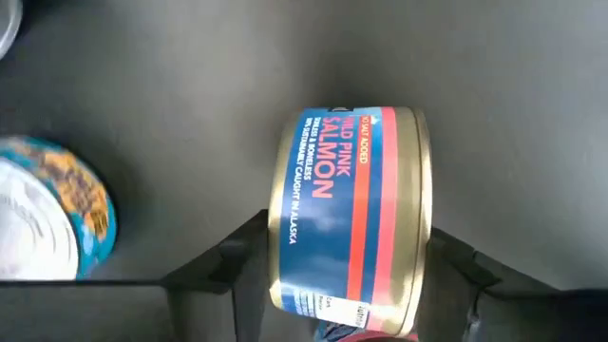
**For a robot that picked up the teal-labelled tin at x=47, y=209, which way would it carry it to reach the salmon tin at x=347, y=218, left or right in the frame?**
Right

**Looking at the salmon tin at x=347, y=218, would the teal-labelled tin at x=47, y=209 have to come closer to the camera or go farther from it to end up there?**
Closer

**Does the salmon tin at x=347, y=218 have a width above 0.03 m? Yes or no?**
Yes

